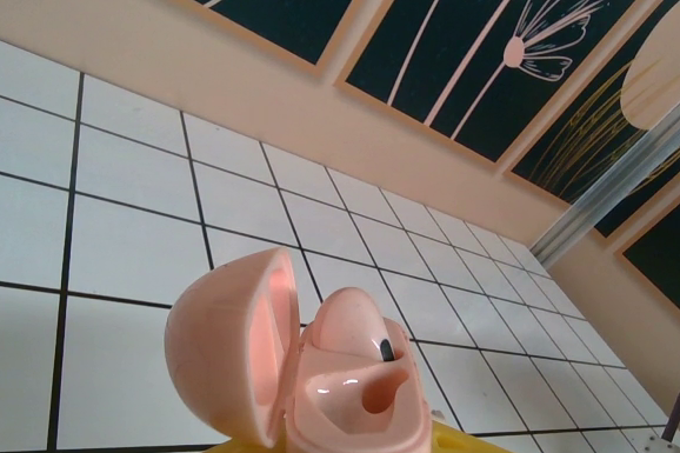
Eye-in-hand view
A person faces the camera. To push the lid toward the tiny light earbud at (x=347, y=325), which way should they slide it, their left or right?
left
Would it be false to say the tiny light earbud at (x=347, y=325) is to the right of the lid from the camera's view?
no
